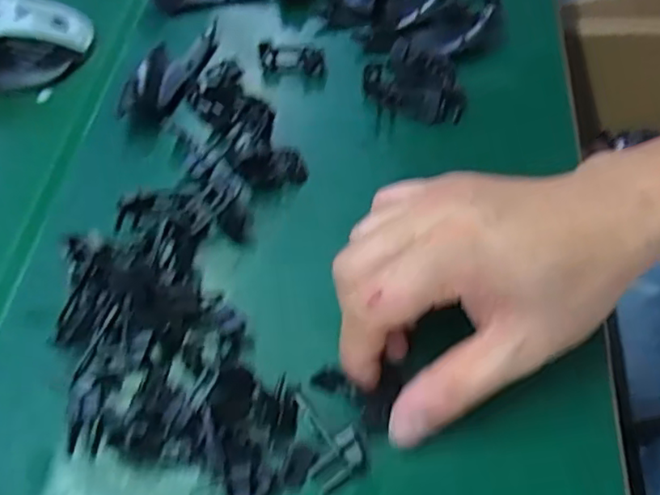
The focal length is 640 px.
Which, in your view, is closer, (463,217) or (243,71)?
(463,217)

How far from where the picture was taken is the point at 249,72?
15.97 inches

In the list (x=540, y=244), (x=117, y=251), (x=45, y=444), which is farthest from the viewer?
(x=117, y=251)

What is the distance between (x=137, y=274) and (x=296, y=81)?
6.89 inches

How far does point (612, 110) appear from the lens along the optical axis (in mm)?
1003

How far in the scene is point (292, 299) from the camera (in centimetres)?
33.3

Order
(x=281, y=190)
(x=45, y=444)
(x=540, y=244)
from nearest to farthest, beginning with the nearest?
(x=540, y=244) < (x=45, y=444) < (x=281, y=190)

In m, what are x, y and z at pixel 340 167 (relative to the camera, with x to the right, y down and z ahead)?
(0.006, -0.047, 0.377)

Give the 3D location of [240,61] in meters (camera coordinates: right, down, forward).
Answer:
(-0.056, -0.117, 0.406)

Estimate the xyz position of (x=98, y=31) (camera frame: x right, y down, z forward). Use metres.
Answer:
(-0.158, -0.148, 0.446)

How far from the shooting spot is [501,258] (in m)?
0.254

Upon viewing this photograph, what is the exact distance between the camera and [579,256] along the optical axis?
0.256 meters

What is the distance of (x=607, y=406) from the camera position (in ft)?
0.950

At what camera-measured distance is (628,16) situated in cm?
114.0

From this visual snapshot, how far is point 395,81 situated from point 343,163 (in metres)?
0.070

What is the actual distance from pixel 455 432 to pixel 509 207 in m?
0.105

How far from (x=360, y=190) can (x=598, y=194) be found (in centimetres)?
14.5

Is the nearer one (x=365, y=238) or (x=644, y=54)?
(x=365, y=238)

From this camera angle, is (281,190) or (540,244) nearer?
(540,244)

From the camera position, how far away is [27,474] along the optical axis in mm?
280

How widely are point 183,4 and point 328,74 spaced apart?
0.122 metres

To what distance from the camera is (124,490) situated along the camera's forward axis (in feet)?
0.917

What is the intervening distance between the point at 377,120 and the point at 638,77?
76.1cm
